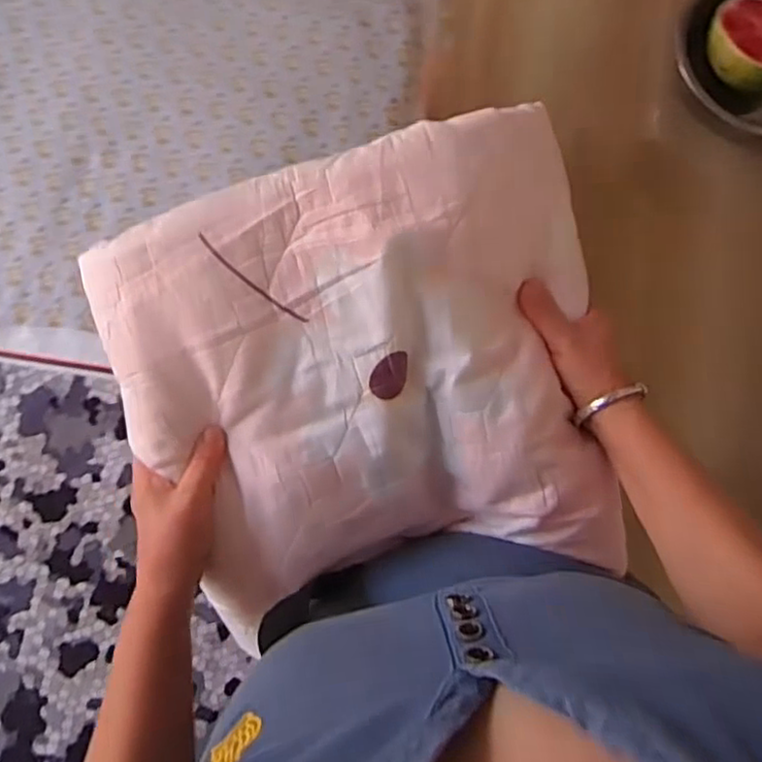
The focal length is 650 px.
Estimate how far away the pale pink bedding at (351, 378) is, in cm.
46.2
